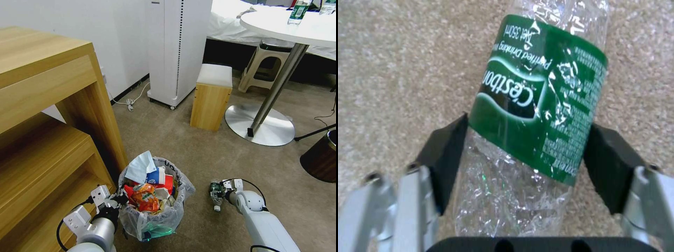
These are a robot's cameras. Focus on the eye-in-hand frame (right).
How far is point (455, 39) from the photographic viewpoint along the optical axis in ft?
0.505

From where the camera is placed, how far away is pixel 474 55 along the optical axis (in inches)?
5.90

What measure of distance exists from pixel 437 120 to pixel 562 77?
0.109m

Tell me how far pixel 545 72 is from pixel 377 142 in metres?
0.156

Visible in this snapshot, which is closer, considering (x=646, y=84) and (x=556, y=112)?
(x=556, y=112)

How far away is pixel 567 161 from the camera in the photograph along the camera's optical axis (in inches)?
3.93

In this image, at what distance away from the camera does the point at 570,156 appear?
0.327 feet

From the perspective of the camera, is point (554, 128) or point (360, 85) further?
point (360, 85)

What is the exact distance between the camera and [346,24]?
16.8 cm

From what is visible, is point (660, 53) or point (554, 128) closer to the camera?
point (554, 128)

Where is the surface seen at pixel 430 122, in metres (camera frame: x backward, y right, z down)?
(-0.149, -0.067, -0.003)

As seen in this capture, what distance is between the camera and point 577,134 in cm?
10.0

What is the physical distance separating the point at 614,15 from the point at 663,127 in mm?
77

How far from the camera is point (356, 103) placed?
16.0 cm

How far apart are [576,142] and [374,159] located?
0.561 ft

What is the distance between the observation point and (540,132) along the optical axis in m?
0.096

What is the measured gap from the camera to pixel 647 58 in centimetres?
13.5

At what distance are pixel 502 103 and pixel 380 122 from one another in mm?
128

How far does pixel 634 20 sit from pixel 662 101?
5.4 centimetres

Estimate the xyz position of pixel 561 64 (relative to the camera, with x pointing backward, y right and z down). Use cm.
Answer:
(-9.5, 3.1, -2.6)

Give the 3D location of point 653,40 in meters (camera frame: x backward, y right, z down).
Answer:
(-0.136, 0.119, -0.052)
